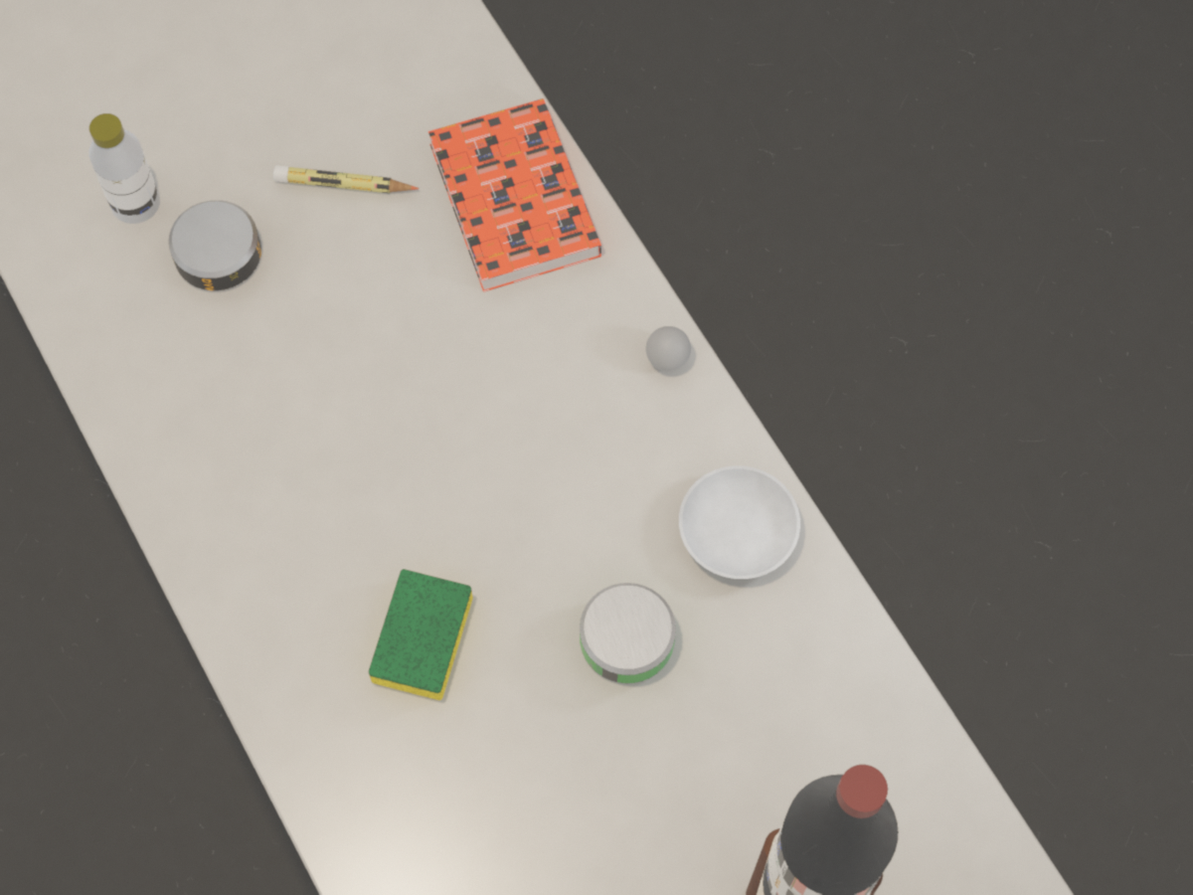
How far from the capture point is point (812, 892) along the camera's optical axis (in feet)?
4.506

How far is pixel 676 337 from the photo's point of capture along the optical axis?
6.145ft

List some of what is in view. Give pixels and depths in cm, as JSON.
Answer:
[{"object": "bottle", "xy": [122, 170], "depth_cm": 187.9}, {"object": "marker", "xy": [339, 180], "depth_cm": 197.0}]

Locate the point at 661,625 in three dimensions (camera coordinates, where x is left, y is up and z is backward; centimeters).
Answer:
(-5.7, -15.6, -176.8)

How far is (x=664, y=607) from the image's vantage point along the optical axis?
1774mm

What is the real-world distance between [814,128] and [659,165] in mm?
224

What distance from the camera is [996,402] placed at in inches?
103.16

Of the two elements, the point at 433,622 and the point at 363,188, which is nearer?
the point at 433,622

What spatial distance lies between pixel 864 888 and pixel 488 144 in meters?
0.903

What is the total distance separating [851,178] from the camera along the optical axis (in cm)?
275.4

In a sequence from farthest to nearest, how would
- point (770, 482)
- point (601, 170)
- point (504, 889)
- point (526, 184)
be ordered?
point (601, 170), point (526, 184), point (770, 482), point (504, 889)

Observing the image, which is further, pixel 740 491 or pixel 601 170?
pixel 601 170

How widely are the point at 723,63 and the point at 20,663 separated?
1.249 m

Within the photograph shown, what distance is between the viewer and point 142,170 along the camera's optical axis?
1904 millimetres

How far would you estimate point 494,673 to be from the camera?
1.785 metres

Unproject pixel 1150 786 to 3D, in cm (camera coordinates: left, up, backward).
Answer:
(-66.6, -40.7, -241.8)

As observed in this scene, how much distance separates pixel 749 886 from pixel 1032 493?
3.417 feet

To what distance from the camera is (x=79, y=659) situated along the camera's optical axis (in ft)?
8.113
